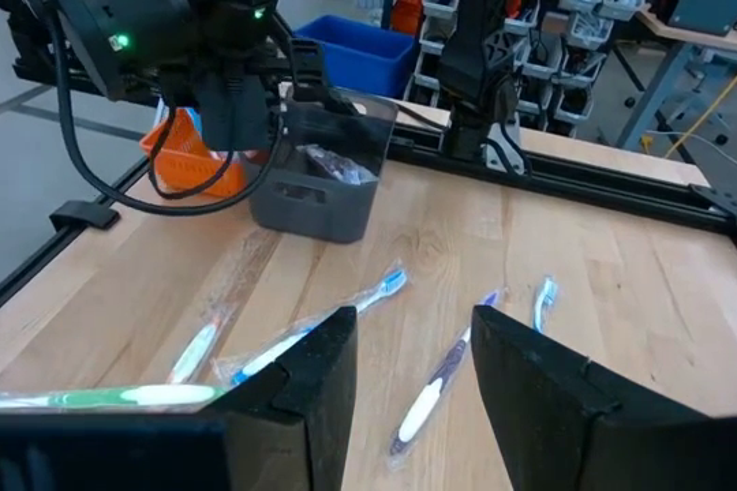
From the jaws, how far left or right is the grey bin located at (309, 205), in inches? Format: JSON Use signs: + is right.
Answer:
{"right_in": -2.8}
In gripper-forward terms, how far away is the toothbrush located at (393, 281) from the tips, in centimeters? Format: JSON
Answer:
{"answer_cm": 28.5}
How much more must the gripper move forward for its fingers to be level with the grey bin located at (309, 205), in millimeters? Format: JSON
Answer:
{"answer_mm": 322}
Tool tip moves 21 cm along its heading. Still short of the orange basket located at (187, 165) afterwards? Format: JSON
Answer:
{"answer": true}
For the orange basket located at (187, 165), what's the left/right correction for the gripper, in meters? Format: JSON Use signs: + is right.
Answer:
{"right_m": -0.205}
